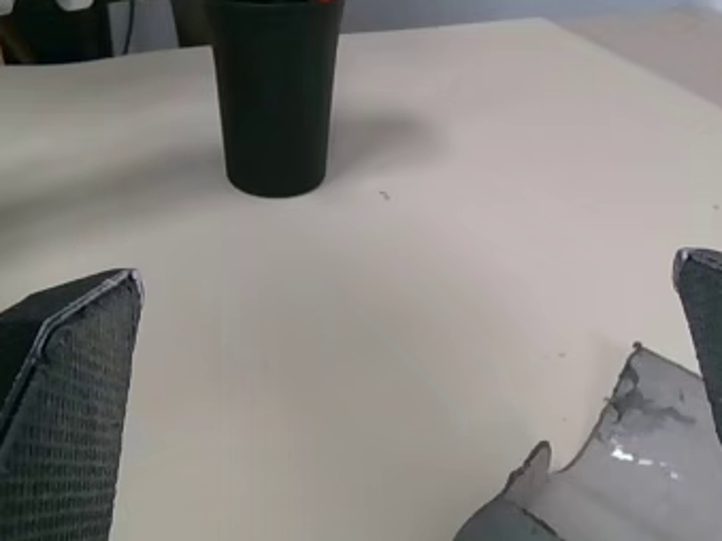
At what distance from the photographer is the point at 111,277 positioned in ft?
0.310

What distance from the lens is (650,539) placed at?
28.1 cm

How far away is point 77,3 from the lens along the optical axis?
0.386 meters

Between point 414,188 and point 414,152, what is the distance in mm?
51

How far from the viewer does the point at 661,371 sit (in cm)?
31.1

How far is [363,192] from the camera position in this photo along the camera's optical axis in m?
0.483

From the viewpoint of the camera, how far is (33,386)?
0.226 feet

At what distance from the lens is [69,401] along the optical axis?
0.076 m

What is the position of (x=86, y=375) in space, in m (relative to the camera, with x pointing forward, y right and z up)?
(0.081, -0.026, -0.010)

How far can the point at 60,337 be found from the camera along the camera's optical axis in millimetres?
76

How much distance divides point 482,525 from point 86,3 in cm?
29.1

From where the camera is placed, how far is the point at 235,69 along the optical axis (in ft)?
1.420

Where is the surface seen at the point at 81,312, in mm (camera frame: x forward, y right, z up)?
(82, -27, -4)

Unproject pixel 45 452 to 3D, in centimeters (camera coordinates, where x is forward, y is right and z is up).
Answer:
(7.0, -2.6, -1.5)
